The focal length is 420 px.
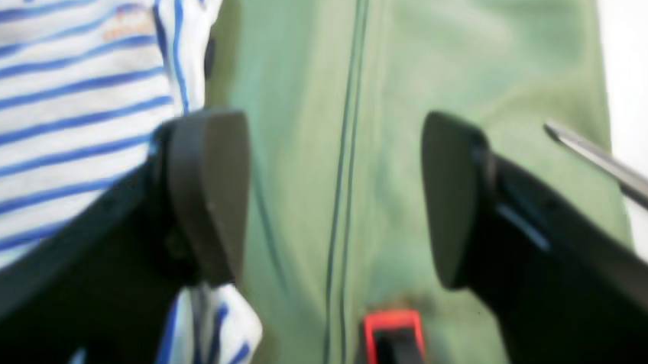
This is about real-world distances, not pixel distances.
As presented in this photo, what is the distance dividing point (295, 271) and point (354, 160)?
69 mm

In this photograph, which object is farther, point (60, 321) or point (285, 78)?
point (285, 78)

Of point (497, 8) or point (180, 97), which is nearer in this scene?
point (180, 97)

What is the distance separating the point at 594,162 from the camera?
0.253 metres

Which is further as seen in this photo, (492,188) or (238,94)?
(238,94)

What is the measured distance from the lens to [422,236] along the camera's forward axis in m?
0.230

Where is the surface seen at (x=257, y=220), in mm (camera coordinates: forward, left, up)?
(220, 35, -20)

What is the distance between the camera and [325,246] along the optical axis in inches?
8.74

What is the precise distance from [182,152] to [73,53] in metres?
0.187

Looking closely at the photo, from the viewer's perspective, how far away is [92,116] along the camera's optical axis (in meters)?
0.216

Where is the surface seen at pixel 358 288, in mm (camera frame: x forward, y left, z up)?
(217, -18, -55)

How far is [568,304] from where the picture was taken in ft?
0.214

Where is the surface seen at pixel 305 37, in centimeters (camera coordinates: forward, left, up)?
(25.5, 1.1, 8.9)

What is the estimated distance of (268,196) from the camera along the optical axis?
0.225 meters

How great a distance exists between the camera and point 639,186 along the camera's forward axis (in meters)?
0.250

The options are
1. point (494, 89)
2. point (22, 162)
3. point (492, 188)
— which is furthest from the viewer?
point (494, 89)

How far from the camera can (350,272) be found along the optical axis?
219 mm

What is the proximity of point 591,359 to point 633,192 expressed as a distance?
24.3 centimetres

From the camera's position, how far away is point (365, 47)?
25.9 centimetres

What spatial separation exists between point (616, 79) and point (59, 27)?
34.6cm

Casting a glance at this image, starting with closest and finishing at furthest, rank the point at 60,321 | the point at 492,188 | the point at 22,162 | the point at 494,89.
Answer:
the point at 60,321 → the point at 492,188 → the point at 22,162 → the point at 494,89

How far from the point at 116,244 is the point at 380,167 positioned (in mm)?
179

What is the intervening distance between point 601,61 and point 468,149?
0.257m
